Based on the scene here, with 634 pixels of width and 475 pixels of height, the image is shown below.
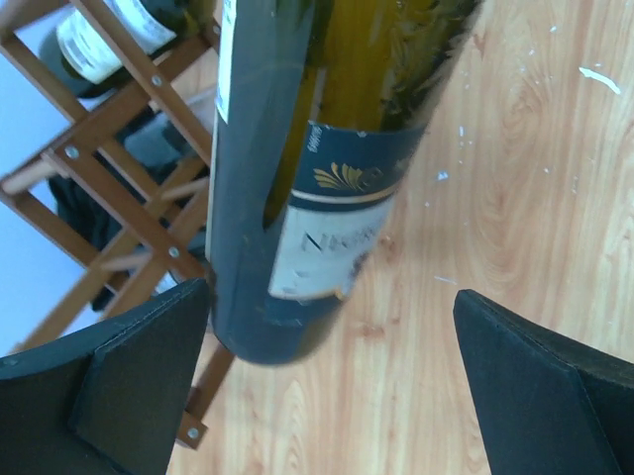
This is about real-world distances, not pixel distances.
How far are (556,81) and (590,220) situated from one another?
0.362 feet

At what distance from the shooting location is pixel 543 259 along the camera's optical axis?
13.02 inches

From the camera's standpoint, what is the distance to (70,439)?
0.073 meters

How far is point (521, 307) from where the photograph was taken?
341mm

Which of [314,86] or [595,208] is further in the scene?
[595,208]

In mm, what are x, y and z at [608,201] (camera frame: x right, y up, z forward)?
(214, 27, 303)

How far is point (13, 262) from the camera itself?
56.8cm

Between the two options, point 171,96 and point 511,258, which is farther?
point 171,96

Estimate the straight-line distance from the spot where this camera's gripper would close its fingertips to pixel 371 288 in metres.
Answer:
0.285

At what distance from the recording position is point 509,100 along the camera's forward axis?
0.344 m

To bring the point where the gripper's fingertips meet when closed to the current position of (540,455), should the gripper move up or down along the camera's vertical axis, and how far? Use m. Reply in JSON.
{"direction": "down", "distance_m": 0.025}

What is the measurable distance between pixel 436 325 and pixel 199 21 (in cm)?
34.0

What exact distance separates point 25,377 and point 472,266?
35.0cm

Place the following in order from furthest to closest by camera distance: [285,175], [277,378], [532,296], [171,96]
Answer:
[277,378] → [171,96] → [532,296] → [285,175]

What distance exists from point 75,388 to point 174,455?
2.174 ft

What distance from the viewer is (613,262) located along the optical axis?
11.87 inches

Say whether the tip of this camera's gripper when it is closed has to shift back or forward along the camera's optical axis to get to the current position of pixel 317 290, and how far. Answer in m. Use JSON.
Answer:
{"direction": "forward", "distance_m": 0.027}

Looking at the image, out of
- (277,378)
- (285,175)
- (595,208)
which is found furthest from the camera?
(277,378)

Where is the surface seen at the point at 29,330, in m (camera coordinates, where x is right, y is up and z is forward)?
(-0.393, -0.127, 0.591)

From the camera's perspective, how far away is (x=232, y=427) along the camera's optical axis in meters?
0.560

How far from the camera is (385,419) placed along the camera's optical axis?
0.420m

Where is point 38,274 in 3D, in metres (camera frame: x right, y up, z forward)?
(-0.381, -0.051, 0.593)

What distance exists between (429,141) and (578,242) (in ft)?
0.496

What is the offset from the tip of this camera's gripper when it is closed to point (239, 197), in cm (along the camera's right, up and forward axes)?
(-3.2, 3.4, 0.1)

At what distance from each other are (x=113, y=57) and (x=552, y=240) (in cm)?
41.1

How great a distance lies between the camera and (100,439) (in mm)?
82

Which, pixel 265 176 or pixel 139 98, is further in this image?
pixel 139 98
